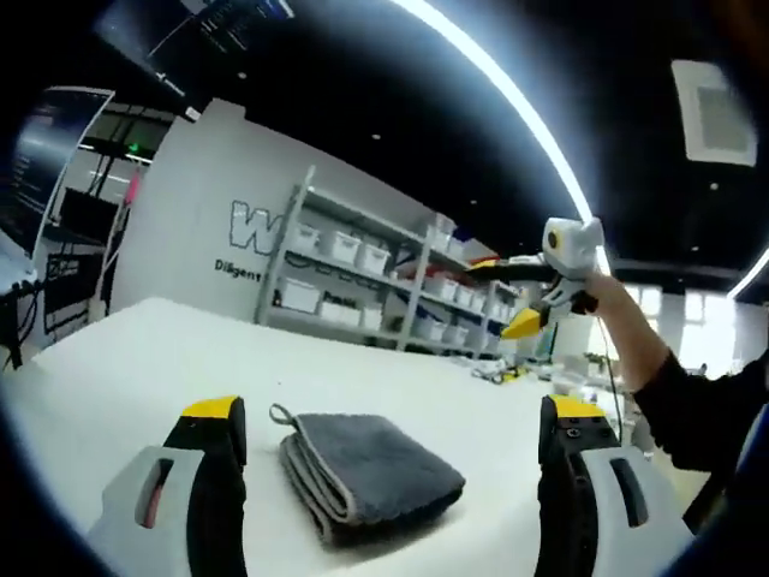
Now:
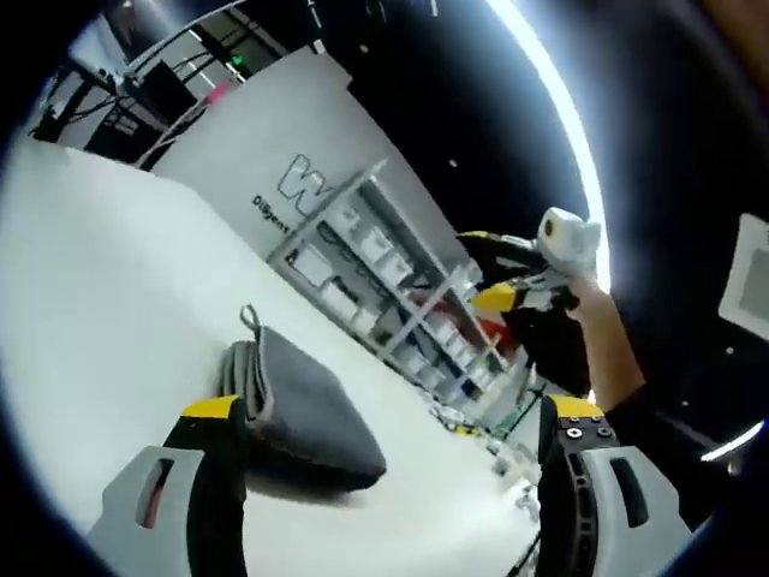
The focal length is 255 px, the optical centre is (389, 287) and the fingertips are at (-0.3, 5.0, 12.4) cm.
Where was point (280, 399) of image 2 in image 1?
[353, 483]
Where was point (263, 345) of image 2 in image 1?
[306, 433]
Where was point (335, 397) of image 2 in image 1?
[392, 441]
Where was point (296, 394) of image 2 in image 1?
[360, 465]
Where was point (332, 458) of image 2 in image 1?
[417, 501]
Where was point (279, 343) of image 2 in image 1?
[321, 423]
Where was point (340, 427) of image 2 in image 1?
[410, 468]
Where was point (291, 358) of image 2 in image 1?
[339, 429]
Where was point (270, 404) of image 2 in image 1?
[350, 497]
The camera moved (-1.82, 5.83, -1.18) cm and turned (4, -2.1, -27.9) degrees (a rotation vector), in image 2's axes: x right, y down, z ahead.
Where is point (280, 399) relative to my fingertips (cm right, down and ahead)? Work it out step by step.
Same point in image 1: (353, 483)
Lens distortion: too large to triangulate
Estimated depth ≈ 17.6 cm
Right of the camera ≈ -8.6 cm
Down from the camera ≈ 8.9 cm
From the fingertips = (right, down, depth) − fingertips = (-8.6, 8.9, 17.6) − (-0.3, 5.0, 12.4) = (-8.3, 3.9, 5.2) cm
Between the fingers? no
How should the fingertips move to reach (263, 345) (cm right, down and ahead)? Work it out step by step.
Same point in image 1: (306, 433)
Lens distortion: too large to triangulate
Estimated depth ≈ 24.7 cm
Right of the camera ≈ -13.5 cm
Down from the camera ≈ 6.2 cm
From the fingertips = (right, down, depth) − fingertips = (-13.5, 6.2, 24.7) − (-0.3, 5.0, 12.4) = (-13.2, 1.2, 12.3) cm
Between the fingers? no
